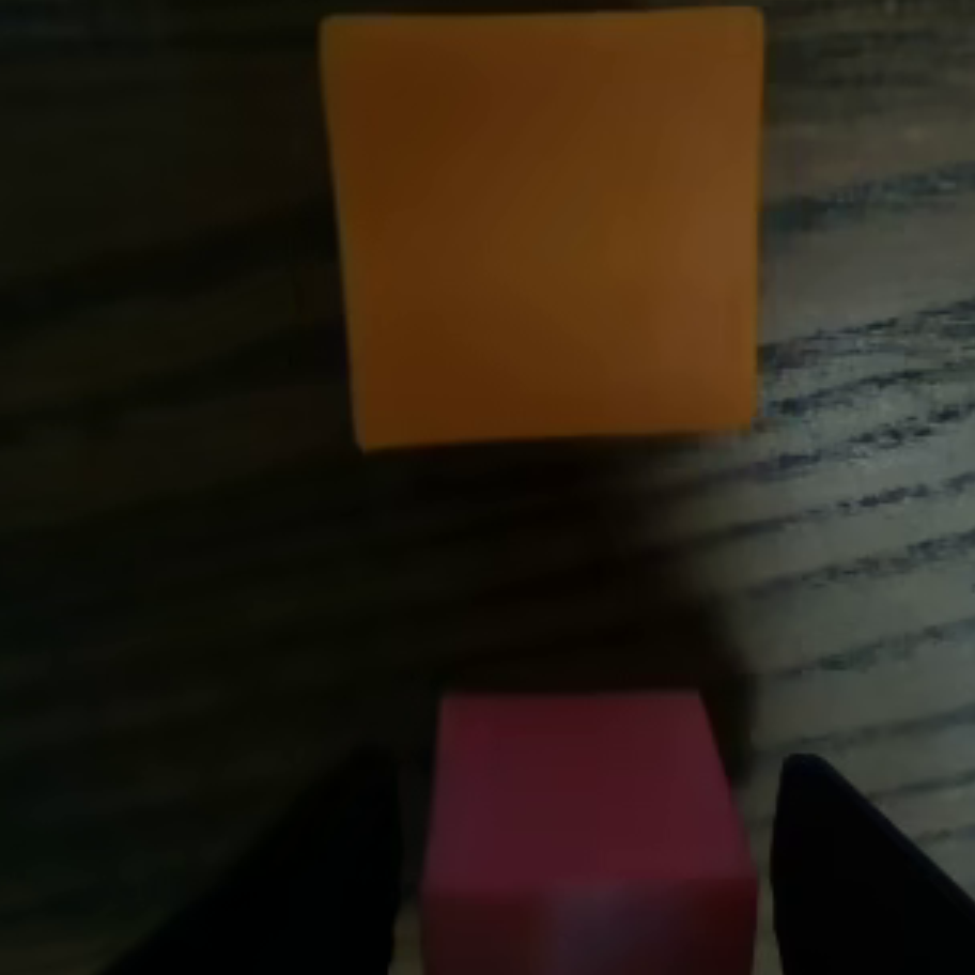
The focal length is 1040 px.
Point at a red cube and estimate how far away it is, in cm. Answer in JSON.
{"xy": [582, 864], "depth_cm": 8.0}
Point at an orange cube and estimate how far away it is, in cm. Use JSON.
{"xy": [543, 226], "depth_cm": 6.1}
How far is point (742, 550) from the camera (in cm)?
9.9
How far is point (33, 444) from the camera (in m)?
0.091
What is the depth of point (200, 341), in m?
0.089
